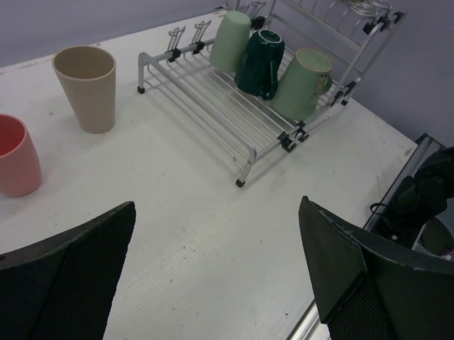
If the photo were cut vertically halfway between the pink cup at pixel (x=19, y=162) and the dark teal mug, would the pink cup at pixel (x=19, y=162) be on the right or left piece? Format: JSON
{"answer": "left"}
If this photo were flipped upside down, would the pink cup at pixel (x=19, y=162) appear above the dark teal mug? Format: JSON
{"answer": "yes"}
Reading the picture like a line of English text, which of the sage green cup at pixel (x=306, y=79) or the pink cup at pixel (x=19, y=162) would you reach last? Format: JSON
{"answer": "the sage green cup"}
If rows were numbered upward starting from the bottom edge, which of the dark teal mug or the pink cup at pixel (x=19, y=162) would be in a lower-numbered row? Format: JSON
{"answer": "the pink cup"}
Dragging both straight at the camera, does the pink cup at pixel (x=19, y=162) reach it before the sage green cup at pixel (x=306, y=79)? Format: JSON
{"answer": "yes"}
